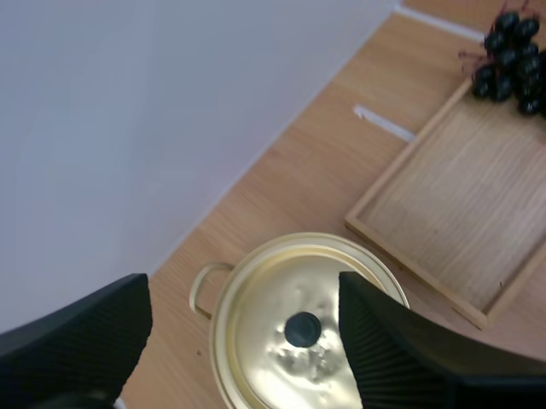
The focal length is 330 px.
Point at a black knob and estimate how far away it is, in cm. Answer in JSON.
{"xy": [303, 329], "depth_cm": 27.9}
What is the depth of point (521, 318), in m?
0.313
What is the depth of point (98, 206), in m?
0.298
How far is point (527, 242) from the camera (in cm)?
33.2
